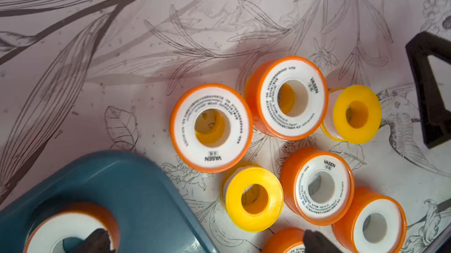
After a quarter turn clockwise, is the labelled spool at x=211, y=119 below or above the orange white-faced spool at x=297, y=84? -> above
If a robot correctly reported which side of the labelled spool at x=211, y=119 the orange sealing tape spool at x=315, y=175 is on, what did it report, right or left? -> right
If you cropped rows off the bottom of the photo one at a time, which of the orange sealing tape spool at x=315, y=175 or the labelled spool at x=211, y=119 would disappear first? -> the orange sealing tape spool
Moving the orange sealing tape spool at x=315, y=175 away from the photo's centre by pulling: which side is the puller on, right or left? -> right
